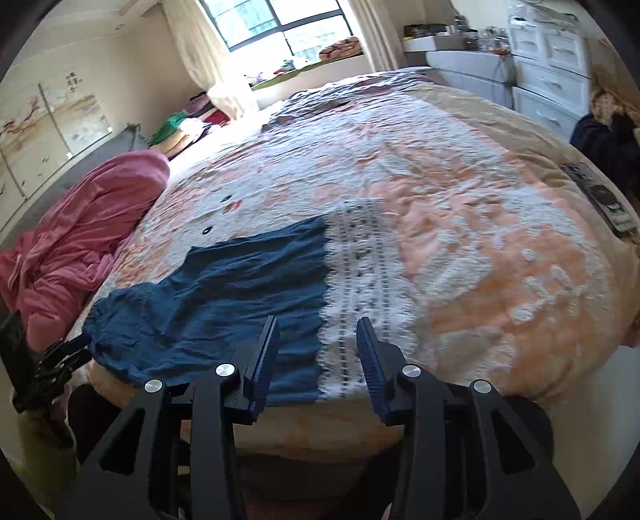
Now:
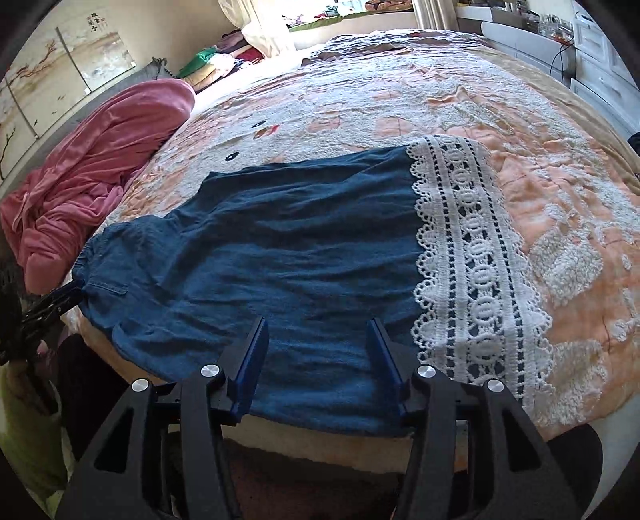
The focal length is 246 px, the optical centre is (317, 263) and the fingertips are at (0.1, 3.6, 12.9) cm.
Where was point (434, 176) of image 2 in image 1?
[340, 235]
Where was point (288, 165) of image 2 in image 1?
[247, 239]
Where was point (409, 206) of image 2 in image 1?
[321, 260]
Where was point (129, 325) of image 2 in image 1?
[141, 364]
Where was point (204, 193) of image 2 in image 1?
[188, 264]
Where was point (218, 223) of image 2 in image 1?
[202, 286]
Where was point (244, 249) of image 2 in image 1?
[220, 302]
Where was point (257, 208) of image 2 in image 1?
[227, 274]
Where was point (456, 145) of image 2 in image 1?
[358, 207]
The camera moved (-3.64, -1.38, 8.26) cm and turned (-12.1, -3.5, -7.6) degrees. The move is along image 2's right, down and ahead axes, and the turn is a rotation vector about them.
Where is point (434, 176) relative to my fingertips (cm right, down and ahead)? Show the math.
In image 1: (340, 235)
Lens distortion: too large to triangulate
Depth ≈ 14.8 cm
Right of the camera ≈ 8.0 cm
Down from the camera ≈ -6.0 cm
Offset = (right, down, depth) − fingertips = (8.0, -6.0, 14.8) − (0.1, 3.6, 12.9) = (7.9, -9.6, 1.9) cm
Between the fingers? no
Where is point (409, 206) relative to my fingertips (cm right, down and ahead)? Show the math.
In image 1: (321, 260)
Lens distortion: too large to triangulate
Depth ≈ 14.4 cm
Right of the camera ≈ 5.8 cm
Down from the camera ≈ -3.6 cm
Offset = (right, down, depth) − fingertips = (5.8, -3.6, 14.4) − (0.1, 3.6, 12.9) = (5.7, -7.2, 1.5) cm
Between the fingers? no
